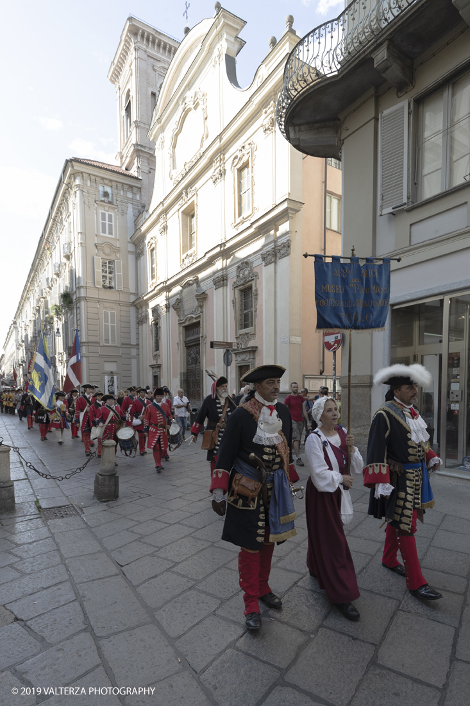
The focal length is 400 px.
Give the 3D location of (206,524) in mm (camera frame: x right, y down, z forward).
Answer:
(-358, 2128, 4973)

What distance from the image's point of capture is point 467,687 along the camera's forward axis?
2283mm

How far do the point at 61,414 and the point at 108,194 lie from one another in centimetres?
2042

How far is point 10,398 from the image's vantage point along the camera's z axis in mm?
32562

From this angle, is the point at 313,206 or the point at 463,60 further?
the point at 313,206

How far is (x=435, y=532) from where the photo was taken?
14.7ft

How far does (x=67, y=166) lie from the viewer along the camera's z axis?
28250mm

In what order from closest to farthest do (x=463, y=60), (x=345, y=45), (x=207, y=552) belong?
1. (x=207, y=552)
2. (x=463, y=60)
3. (x=345, y=45)

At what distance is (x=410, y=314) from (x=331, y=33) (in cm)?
614

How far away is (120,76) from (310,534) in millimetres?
40935

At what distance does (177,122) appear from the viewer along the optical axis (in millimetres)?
21609

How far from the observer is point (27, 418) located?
20234 mm

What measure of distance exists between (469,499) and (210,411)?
407cm

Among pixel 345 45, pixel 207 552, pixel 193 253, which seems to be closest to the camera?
pixel 207 552

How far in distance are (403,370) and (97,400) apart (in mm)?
11167

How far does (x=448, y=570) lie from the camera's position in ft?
11.8

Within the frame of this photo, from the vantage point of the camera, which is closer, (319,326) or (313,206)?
(319,326)

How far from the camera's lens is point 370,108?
8.45m

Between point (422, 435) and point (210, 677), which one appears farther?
point (422, 435)

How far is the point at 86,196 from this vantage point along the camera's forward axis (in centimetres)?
2778

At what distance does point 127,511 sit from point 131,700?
3.55 meters

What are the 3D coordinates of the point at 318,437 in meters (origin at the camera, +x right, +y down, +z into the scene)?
(0.65, 0.66, 3.12)

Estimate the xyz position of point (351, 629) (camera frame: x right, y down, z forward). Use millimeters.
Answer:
(813, 1938, 2807)
